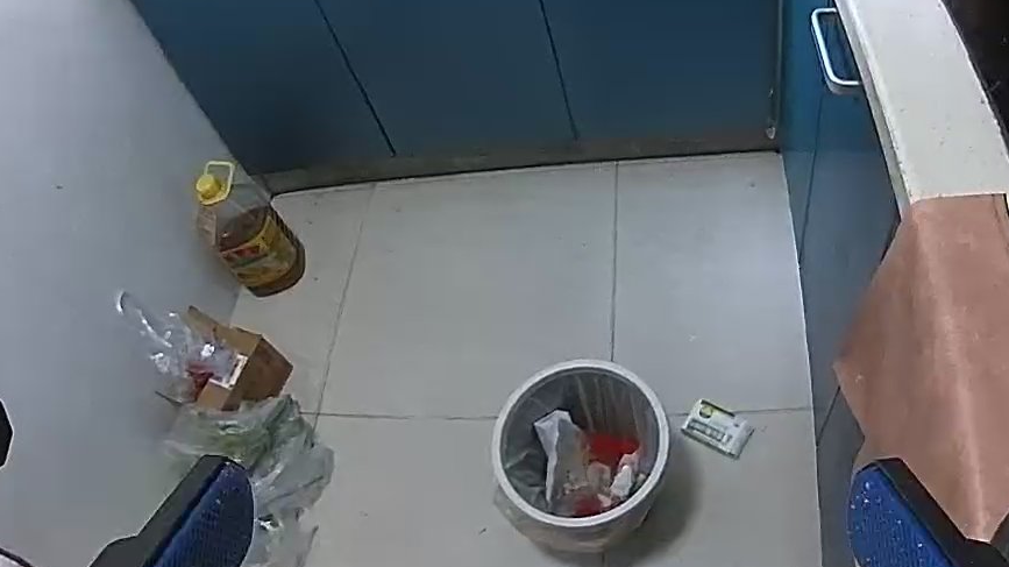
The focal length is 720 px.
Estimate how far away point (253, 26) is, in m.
1.288
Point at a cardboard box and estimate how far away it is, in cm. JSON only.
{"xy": [260, 373], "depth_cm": 136.8}
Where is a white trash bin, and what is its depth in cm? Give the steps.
Location: (602, 394)
Edge pixels: (581, 360), (581, 553)
Apparent size = 553 - 360 = 193 px
Real size ~ 28.2 cm
Depth = focal length * real size / apparent size = 720 * 28.2 / 193 = 105.2 cm
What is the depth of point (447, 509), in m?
1.221
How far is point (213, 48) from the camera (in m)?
1.340
